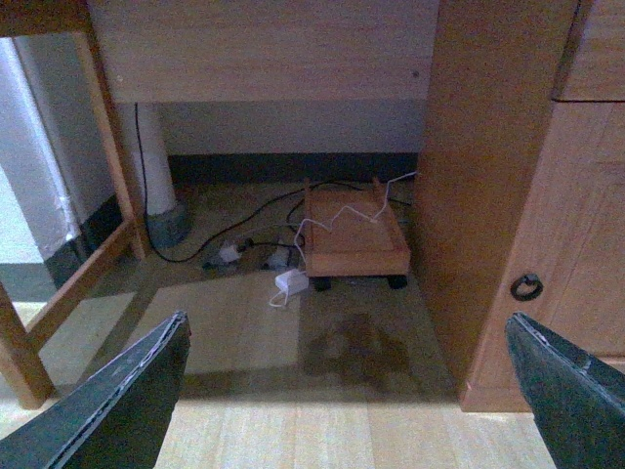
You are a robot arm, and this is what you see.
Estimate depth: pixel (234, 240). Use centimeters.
Somewhere near 116.7 centimeters.
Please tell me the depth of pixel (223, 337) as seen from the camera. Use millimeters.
I'd estimate 838 millimeters.
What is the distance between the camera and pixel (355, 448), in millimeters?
I'd say 626 millimeters.
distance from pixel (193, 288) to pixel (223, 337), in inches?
Somewhere around 7.5 inches.
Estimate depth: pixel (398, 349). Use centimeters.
It's 80.8 centimeters away.
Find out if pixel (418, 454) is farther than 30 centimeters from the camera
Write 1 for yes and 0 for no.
1
